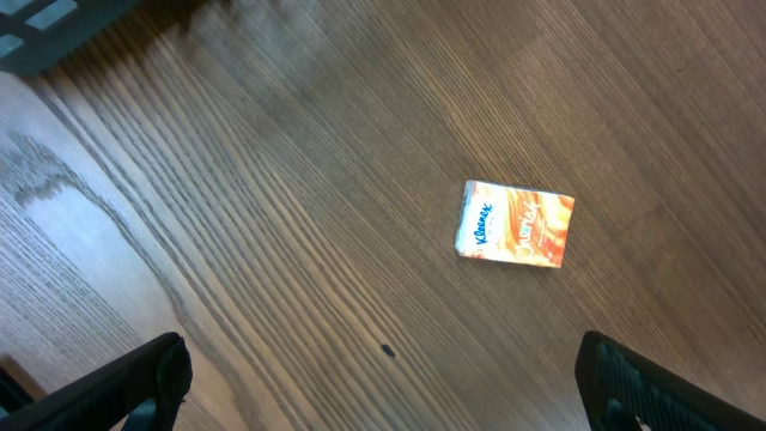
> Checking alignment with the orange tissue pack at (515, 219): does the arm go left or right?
right
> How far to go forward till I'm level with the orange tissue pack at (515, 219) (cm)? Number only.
16.5
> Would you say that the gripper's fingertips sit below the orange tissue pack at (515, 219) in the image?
yes
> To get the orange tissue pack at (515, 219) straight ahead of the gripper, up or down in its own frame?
down
